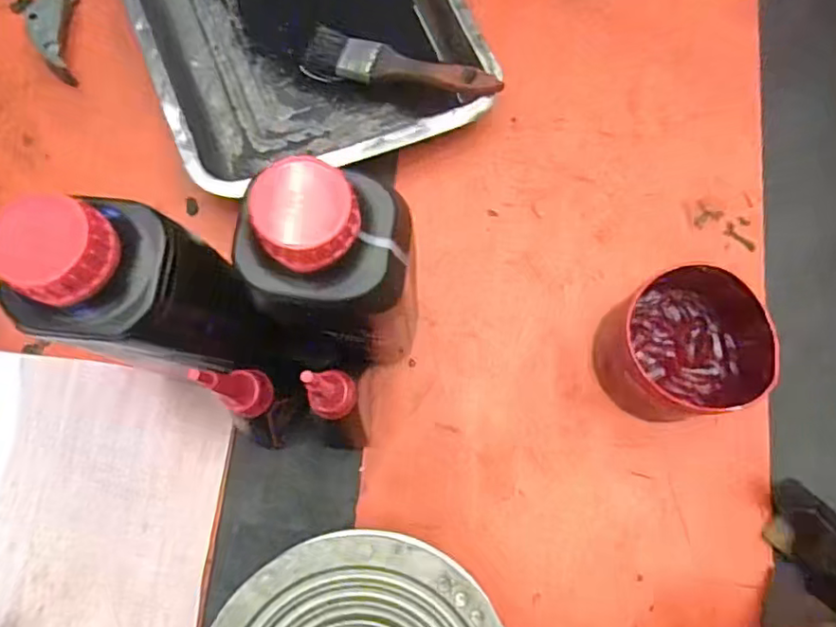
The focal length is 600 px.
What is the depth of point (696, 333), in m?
0.395
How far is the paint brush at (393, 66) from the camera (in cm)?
50.4
